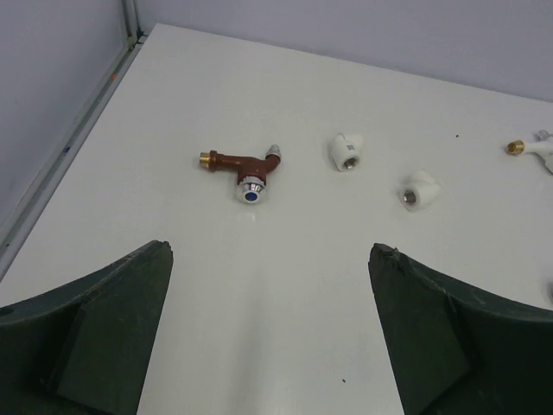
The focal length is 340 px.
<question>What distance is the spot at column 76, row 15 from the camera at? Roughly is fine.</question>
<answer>About 49 cm from the camera.</answer>
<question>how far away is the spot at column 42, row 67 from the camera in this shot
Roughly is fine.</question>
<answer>Maybe 44 cm.</answer>
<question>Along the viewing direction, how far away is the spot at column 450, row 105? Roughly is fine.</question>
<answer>65 cm from the camera.</answer>
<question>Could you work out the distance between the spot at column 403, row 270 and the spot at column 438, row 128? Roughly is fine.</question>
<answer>They're about 57 cm apart.</answer>
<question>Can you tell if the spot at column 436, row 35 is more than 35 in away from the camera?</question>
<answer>no</answer>
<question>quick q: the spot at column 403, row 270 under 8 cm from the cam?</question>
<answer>no</answer>
